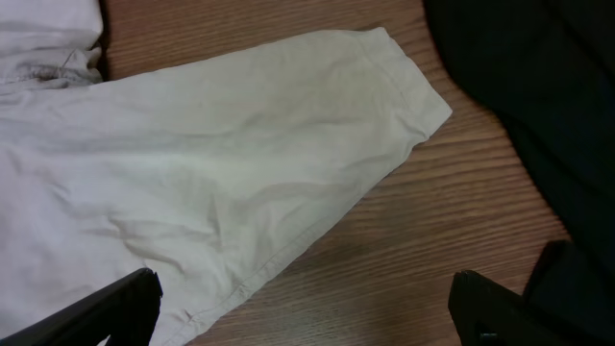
Along the gripper's pointing direction, the cloth at [184, 169] lies ahead of the fingertips by 18.2 cm.
To be in line with the cloth at [184, 169], the fingertips should slide 10.9 cm to the left.
